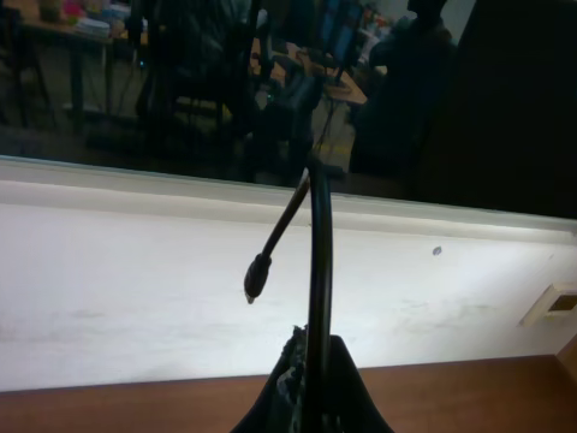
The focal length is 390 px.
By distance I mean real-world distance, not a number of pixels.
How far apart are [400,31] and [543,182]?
16.67 inches

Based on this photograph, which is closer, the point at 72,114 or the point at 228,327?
the point at 72,114

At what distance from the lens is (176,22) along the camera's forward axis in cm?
48.1

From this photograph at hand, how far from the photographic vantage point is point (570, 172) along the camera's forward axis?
0.695 metres

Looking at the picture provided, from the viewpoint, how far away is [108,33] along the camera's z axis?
479 mm

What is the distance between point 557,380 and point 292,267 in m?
0.806

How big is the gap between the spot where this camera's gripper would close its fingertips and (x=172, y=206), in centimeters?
44.8

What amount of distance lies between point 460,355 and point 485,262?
0.307 metres

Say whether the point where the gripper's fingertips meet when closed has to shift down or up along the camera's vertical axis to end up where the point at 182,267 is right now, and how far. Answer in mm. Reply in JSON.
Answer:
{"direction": "down", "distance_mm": 38}

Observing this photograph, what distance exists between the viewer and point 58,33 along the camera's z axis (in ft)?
1.552

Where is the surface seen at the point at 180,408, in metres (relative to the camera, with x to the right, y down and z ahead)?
(-0.182, 0.327, 0.680)

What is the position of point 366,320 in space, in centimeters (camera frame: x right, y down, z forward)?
(14.6, 19.5, 72.3)

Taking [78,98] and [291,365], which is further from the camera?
[78,98]

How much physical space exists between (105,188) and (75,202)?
37 mm

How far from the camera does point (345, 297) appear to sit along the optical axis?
2.208ft

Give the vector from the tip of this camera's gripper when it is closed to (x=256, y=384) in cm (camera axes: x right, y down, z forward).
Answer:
(-6.7, 28.3, 65.0)

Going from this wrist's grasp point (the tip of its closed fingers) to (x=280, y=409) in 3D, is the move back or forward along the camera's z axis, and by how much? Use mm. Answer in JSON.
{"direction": "back", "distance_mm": 33}

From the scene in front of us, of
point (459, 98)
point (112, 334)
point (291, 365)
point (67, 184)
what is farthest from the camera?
point (112, 334)

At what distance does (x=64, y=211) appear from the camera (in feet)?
1.596

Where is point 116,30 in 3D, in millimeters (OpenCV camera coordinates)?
(-202, -219, 479)

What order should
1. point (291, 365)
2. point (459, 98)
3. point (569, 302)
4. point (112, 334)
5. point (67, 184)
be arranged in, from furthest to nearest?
point (569, 302), point (112, 334), point (459, 98), point (67, 184), point (291, 365)

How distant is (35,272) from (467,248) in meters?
0.649

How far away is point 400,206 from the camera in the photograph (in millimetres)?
630

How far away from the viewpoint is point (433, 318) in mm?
764

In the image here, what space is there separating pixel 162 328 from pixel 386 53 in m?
0.531

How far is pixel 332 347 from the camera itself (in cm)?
8.4
